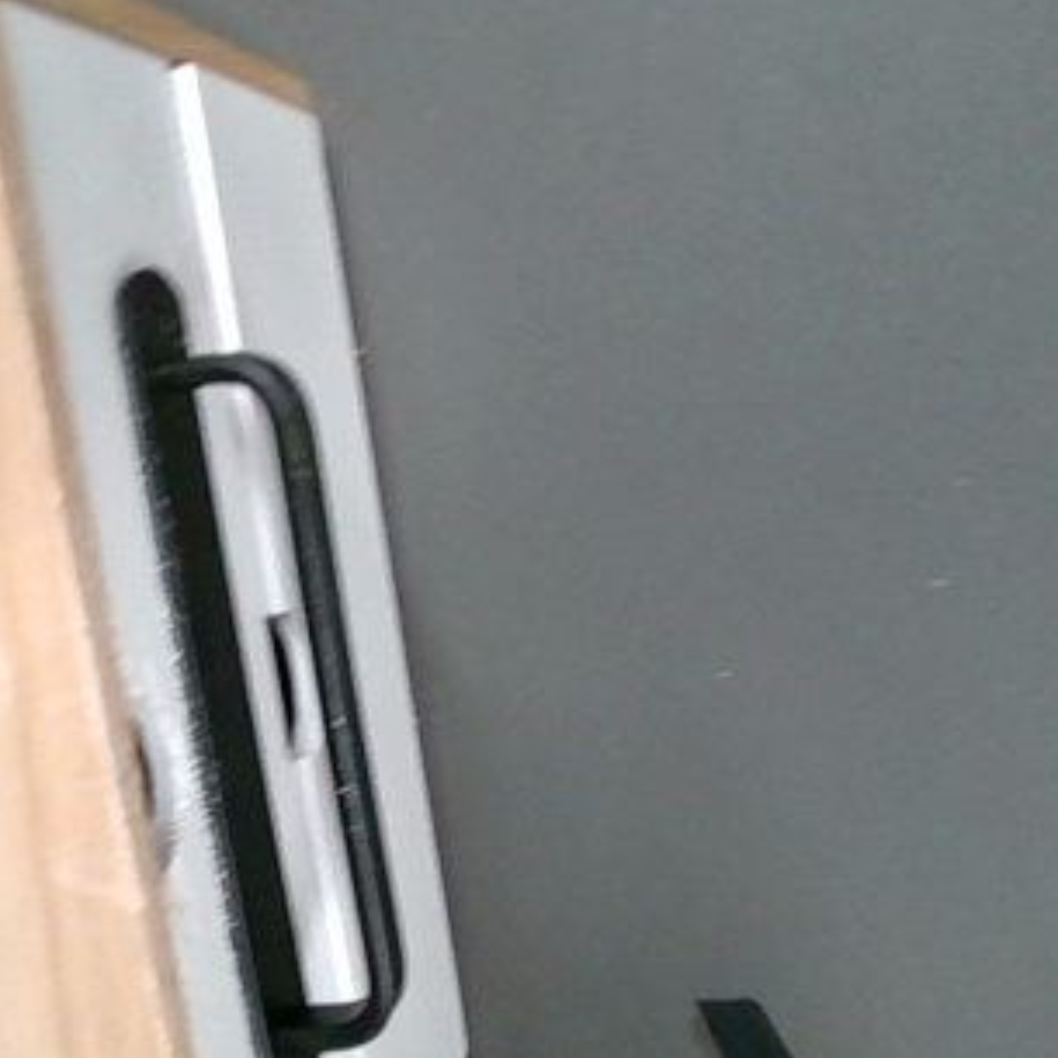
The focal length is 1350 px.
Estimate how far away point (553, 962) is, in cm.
47.6
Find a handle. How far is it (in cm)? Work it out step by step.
Position in the image: (303, 1028)
Edge pixels: (215, 355), (341, 1048)
Apparent size = sqrt((341 - 215)^2 + (1048 - 355)^2) = 704 px
True size ≈ 16.8 cm
Depth = focal length * true size / apparent size = 1350 * 16.8 / 704 = 32.2 cm
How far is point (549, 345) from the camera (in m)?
0.435
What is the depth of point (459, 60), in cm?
42.5
